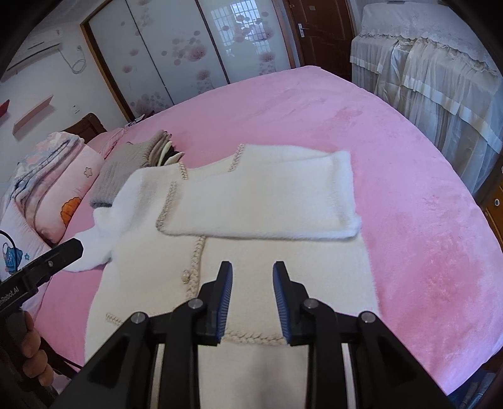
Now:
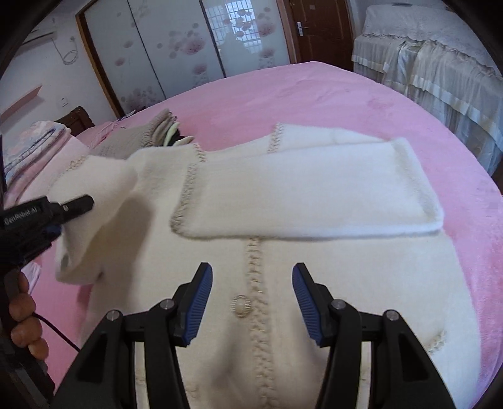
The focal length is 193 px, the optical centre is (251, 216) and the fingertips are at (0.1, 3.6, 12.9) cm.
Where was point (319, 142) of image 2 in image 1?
[269, 160]
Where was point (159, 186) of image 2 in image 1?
[151, 197]
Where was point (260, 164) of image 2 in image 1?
[221, 180]
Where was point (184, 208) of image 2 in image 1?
[165, 214]
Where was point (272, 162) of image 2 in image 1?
[230, 178]
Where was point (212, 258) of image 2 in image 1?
[177, 248]
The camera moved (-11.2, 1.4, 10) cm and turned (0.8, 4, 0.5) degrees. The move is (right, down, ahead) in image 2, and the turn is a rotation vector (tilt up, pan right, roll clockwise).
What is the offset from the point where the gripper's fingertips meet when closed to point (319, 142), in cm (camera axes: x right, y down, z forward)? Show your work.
Match in image 1: (269, 160)
Lens distortion: too large to triangulate
Depth ~ 30.4 cm
Right of the camera ~ 11.9 cm
Down from the camera ~ -12.9 cm
From the fingertips = (right, down, depth) - fingertips = (11.9, -12.9, 30.4) - (0.1, 3.6, 12.9) = (11.8, -16.5, 17.5) cm
Between the fingers? no
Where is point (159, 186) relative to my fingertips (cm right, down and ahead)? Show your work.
Match in image 1: (151, 197)
Lens distortion: too large to triangulate
Depth ~ 30.4 cm
Right of the camera ~ -16.0 cm
Down from the camera ~ -5.2 cm
From the fingertips = (right, down, depth) - fingertips = (-16.0, -5.2, 30.4) - (0.1, 3.6, 12.9) = (-16.1, -8.8, 17.5) cm
Between the fingers? no
